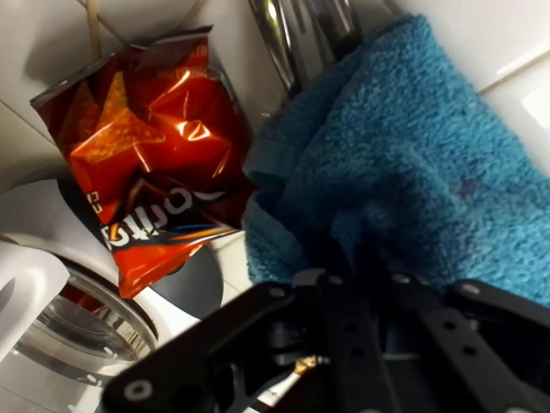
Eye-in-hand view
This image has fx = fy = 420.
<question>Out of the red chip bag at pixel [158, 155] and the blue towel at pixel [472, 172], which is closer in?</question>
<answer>The blue towel</answer>
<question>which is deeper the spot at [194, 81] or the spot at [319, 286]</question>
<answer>The spot at [194, 81]</answer>
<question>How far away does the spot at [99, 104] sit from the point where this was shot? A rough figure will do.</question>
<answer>8 in</answer>
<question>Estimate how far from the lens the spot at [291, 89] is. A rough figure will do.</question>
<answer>8 in</answer>
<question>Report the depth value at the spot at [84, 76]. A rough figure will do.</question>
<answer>8 in</answer>
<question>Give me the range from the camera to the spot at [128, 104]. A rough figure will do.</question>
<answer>8 in</answer>
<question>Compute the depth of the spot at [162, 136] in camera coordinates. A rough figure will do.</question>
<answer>8 in</answer>
